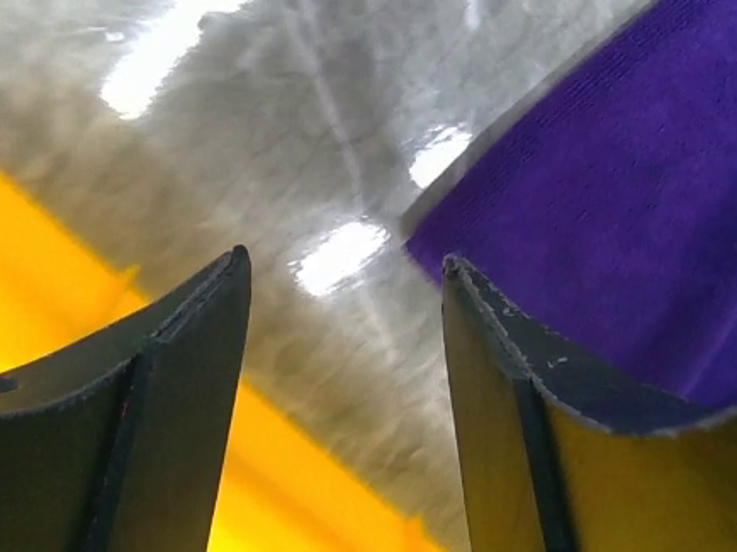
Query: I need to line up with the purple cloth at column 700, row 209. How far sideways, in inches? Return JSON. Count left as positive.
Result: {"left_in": -4.2}
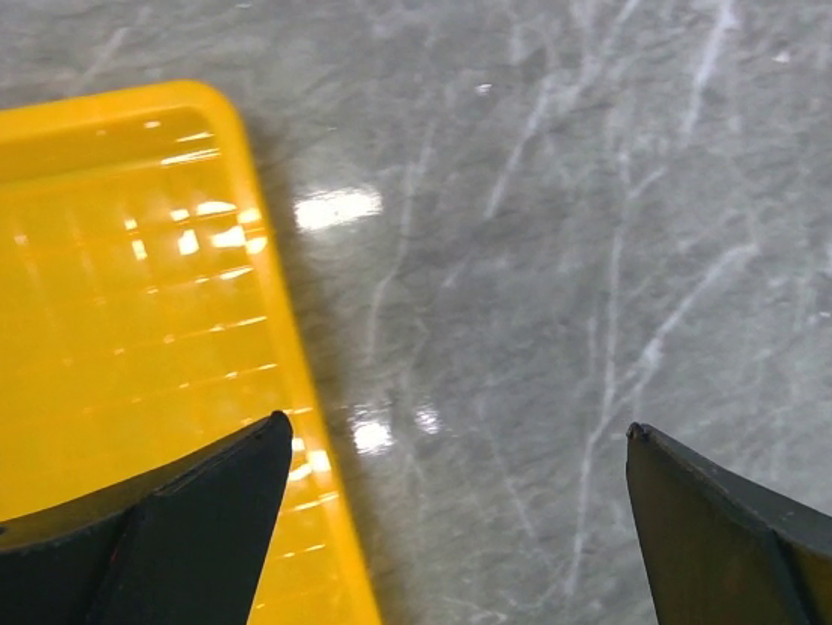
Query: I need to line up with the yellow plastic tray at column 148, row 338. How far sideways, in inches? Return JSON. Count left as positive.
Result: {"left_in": 6.7}
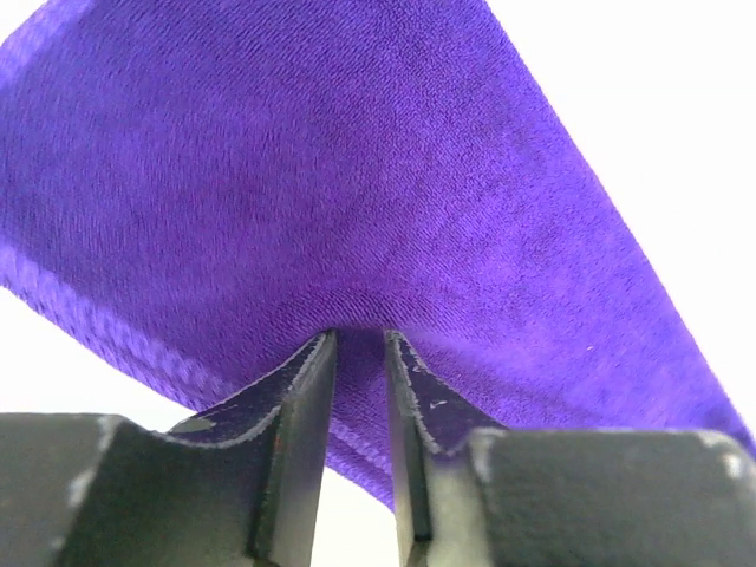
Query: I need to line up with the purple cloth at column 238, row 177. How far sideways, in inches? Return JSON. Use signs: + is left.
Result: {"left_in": 1.3}
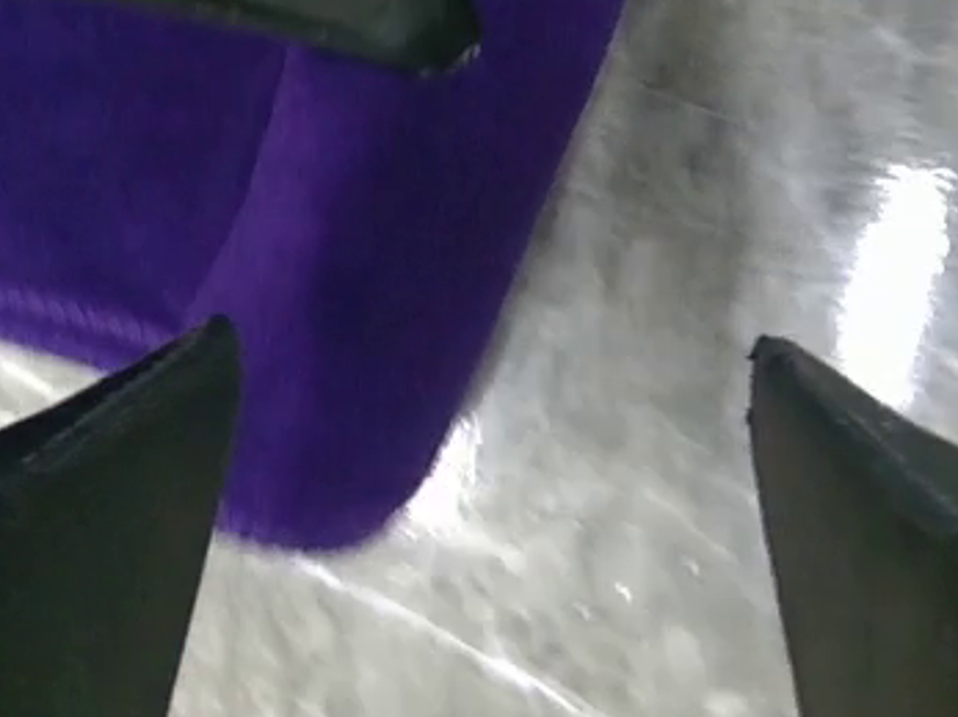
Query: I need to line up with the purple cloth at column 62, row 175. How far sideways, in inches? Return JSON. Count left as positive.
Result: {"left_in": 3.9}
